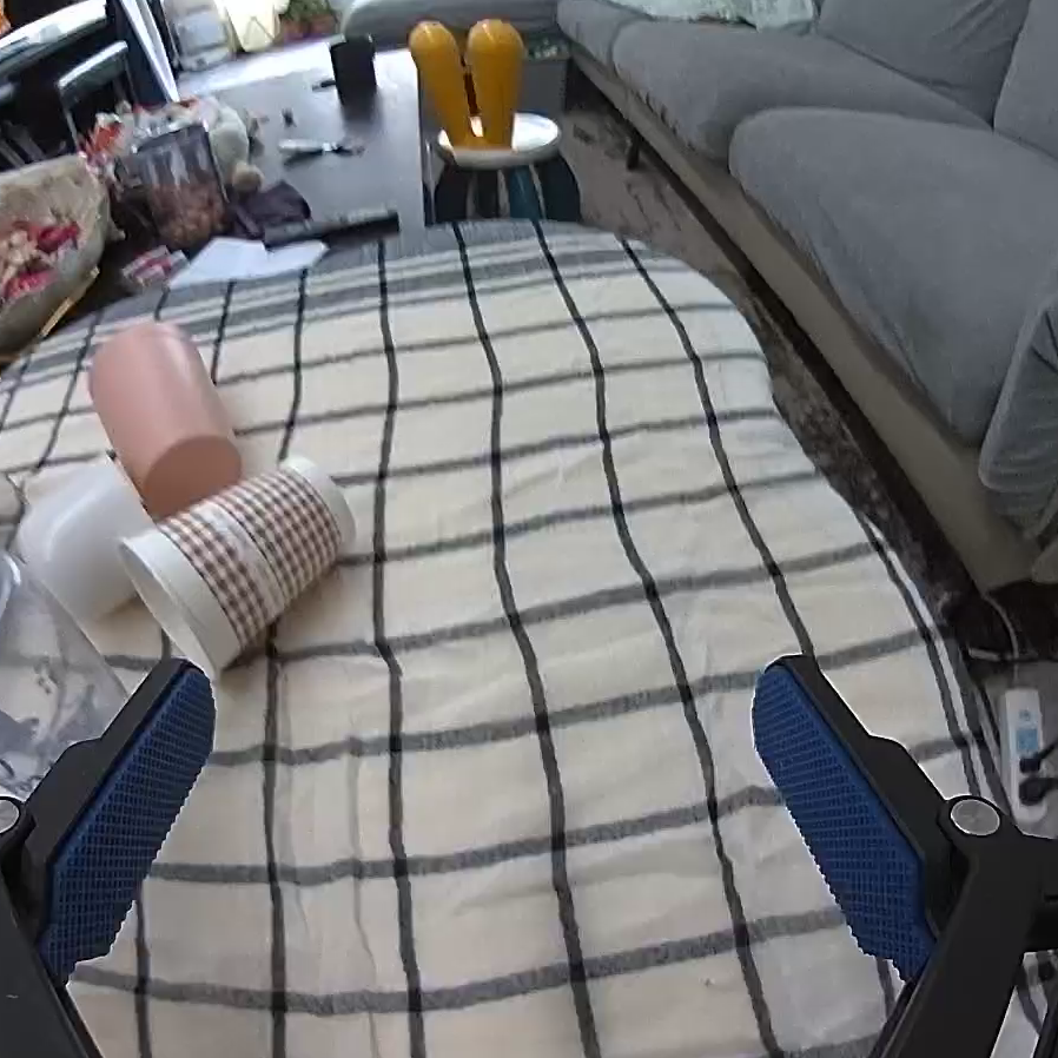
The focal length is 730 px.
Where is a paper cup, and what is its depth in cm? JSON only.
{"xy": [220, 568], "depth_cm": 27.4}
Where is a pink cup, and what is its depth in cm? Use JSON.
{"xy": [154, 397], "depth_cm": 35.2}
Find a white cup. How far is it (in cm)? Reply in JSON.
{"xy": [75, 526], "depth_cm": 29.6}
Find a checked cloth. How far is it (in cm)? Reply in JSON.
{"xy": [488, 903], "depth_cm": 22.3}
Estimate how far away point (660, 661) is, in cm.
28.7
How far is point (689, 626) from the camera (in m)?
0.297
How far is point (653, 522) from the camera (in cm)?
33.8
